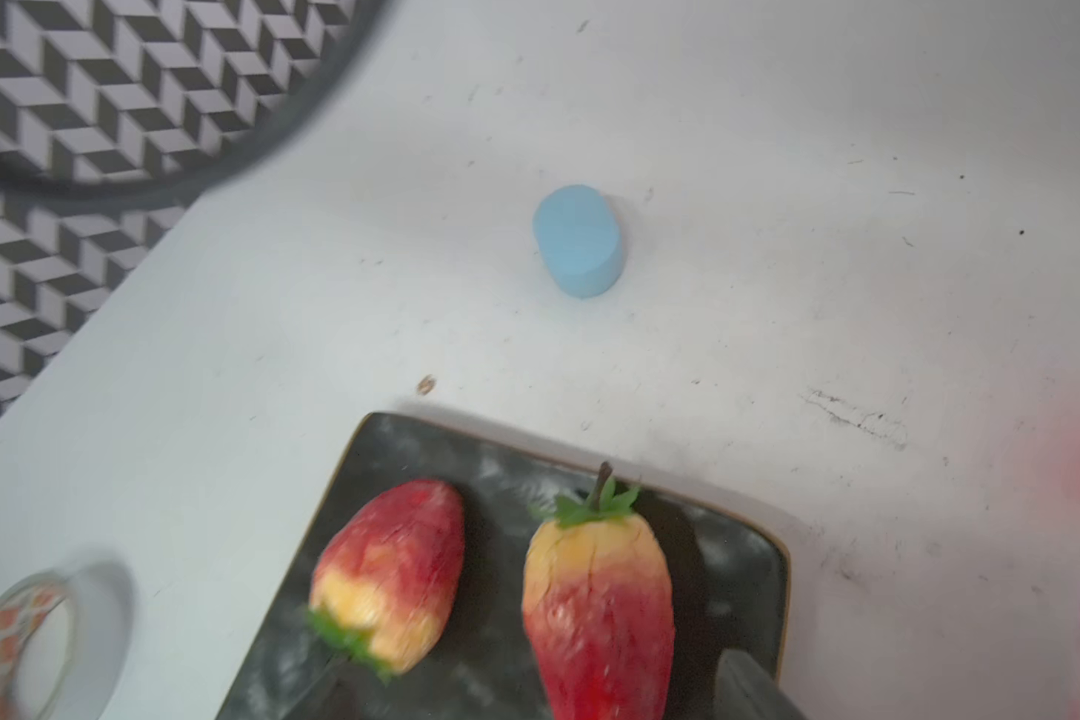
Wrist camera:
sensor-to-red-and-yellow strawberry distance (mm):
152
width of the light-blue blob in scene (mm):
41
